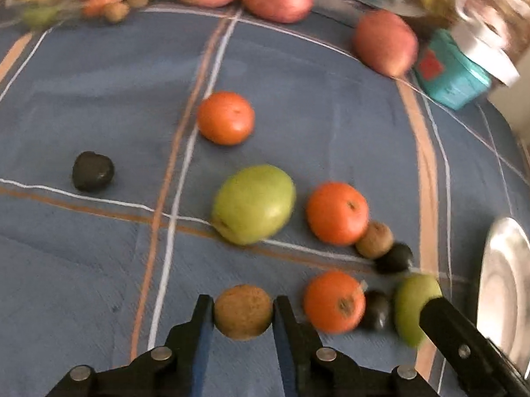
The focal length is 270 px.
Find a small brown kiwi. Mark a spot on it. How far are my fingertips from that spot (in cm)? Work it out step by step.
Where the fingertips would meet: at (238, 301), depth ≈ 13.1 cm
Small brown kiwi: at (243, 311), depth ≈ 11.0 cm
Ahead = object depth - fingertip depth = 11.0 - 13.1 = -2.1 cm
Right of the fingertips ≈ 0.2 cm
Down from the fingertips ≈ -0.1 cm
Distance = √(ahead² + right² + down²) = √((-2.1)² + 0.2² + (-0.1)²) = 2.1 cm
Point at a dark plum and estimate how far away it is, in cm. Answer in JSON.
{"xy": [376, 310], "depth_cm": 15.2}
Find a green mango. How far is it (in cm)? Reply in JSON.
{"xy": [411, 309], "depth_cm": 14.9}
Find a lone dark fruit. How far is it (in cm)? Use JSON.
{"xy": [92, 171], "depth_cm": 14.3}
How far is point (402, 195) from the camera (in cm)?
19.6
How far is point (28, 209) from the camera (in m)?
0.142
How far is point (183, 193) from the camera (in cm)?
16.4
